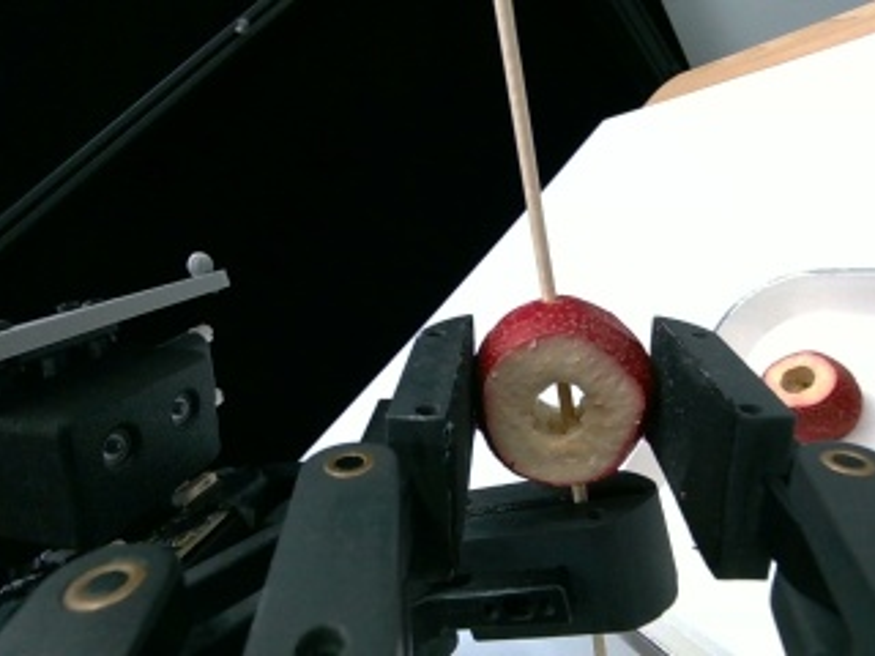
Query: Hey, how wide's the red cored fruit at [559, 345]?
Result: 2.4 cm
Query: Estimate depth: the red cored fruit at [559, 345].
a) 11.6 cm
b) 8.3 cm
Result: b
